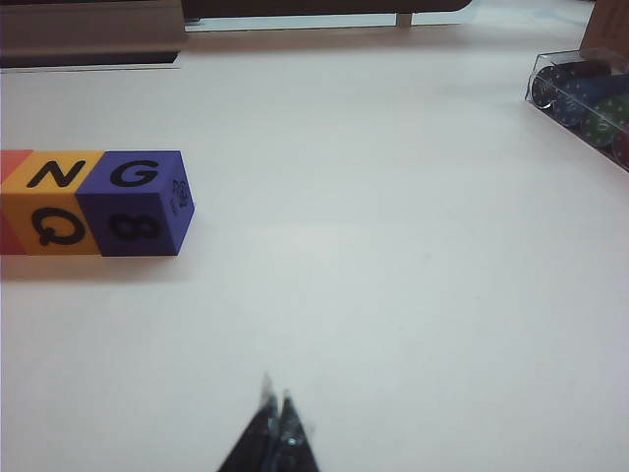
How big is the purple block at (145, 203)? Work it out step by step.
True size ≈ 7.3 cm
Opposite edges: (79, 203), (192, 203)
Apparent size = 192 − 79 = 113 px
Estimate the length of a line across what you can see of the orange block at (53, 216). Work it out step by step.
True size ≈ 6.8 cm
Opposite edges: (53, 151), (53, 254)
Apparent size = 254 − 151 = 103 px
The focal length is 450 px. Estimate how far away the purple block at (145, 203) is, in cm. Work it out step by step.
Depth = focal length × true size / apparent size = 450 × 7.3 / 113 = 29.1 cm
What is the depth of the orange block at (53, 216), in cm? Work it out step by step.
Depth = focal length × true size / apparent size = 450 × 6.8 / 103 = 29.7 cm
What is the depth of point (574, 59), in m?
0.45
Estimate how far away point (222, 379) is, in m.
0.23
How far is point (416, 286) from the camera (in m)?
0.27
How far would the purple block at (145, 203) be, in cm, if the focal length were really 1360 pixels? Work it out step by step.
Depth = focal length × true size / apparent size = 1360 × 7.3 / 113 = 87.9 cm
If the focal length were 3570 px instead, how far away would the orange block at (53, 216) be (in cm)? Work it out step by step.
Depth = focal length × true size / apparent size = 3570 × 6.8 / 103 = 235.7 cm
